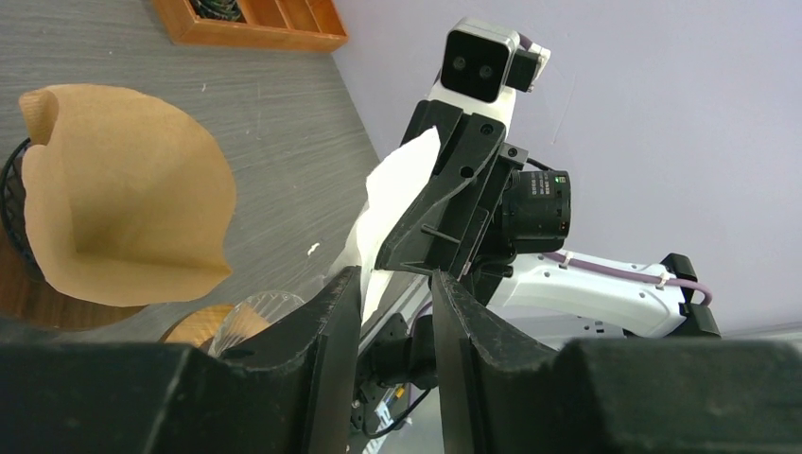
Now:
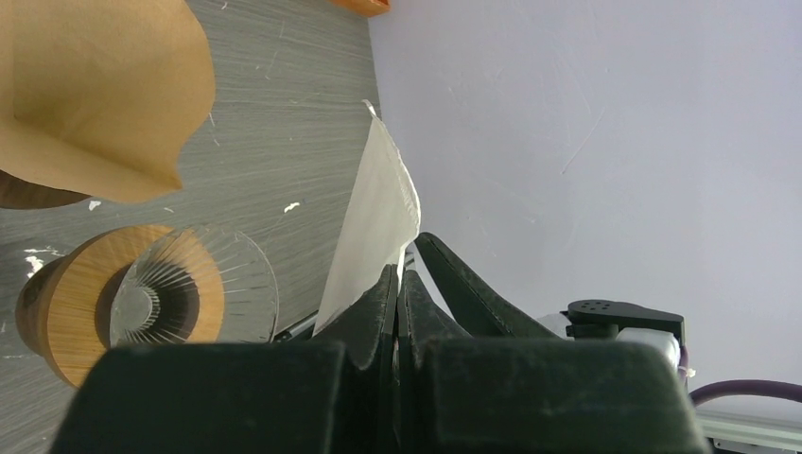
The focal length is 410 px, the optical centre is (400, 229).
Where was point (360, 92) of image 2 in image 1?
[343, 122]
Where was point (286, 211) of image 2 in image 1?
[309, 254]
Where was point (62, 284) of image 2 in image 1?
hidden
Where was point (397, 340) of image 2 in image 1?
on the gripper
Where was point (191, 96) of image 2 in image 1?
[217, 191]
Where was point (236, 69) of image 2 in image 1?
[230, 140]
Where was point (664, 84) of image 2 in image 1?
[625, 32]
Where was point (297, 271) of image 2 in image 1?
hidden
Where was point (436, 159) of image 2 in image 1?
hidden
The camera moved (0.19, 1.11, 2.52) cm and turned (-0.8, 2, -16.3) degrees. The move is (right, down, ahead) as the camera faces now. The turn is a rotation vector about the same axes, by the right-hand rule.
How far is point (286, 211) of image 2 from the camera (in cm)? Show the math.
In image 1: (309, 254)
Lens distortion: small
With the camera's turn undone = (309, 254) rotated by (0.8, -2, 16.3) degrees = (291, 220)
Shift in y = 220 − 211 = 9 px, too small to triangulate
Depth by eye ≈ 53.8 cm
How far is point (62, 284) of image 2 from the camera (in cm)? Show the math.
In image 1: hidden, so can't triangulate
Depth by eye ≈ 19.9 cm
